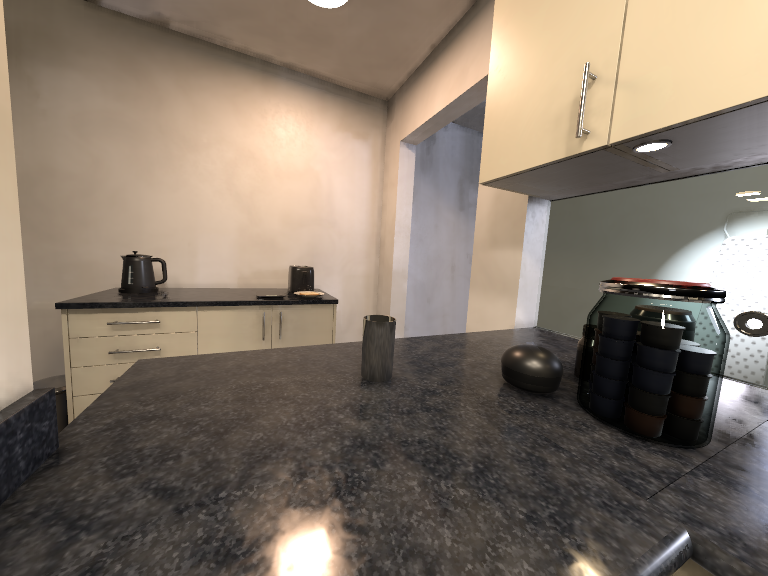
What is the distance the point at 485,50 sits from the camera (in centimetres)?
138.3

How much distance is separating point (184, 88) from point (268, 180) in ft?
2.351

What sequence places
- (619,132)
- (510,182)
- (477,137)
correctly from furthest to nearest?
(477,137) → (510,182) → (619,132)

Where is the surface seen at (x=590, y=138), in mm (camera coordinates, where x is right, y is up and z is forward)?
(515, 373, 684)

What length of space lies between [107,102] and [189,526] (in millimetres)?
2438

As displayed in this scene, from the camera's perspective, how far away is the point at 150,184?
5.861 feet

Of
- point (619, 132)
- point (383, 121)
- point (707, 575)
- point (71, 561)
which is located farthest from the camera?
point (383, 121)

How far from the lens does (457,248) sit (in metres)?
2.908

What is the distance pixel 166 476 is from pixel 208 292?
169.3 cm

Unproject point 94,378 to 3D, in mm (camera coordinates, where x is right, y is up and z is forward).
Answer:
(-1415, -442, 1341)

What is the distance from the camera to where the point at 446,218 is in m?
2.803

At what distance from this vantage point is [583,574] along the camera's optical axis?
0.814 feet

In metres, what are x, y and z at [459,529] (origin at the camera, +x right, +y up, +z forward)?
(0.078, -0.250, 0.284)

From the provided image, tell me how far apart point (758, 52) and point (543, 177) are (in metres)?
0.462

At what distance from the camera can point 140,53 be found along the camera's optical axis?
169.4 centimetres

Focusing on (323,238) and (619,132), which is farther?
(323,238)

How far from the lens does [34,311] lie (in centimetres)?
162.9

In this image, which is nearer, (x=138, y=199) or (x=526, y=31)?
(x=526, y=31)

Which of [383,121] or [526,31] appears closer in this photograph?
[526,31]

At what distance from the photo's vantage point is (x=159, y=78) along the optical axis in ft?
5.724

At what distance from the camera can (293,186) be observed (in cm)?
215.4

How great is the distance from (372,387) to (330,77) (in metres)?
2.430

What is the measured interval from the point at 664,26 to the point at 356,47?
1.793 m
